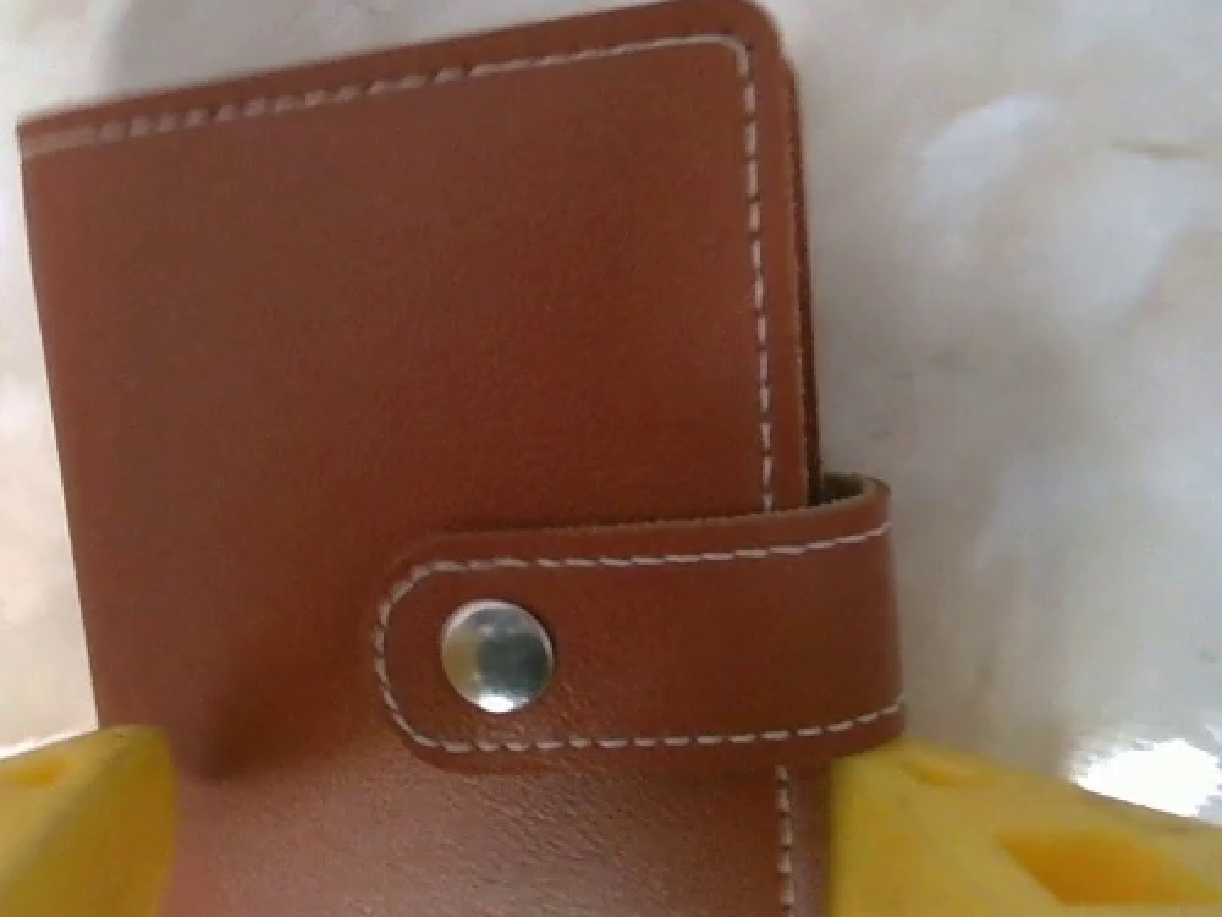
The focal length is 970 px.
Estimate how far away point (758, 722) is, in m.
0.078
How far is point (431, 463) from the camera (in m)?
0.085
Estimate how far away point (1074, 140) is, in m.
0.085
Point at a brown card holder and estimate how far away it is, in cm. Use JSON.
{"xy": [428, 338], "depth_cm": 8.3}
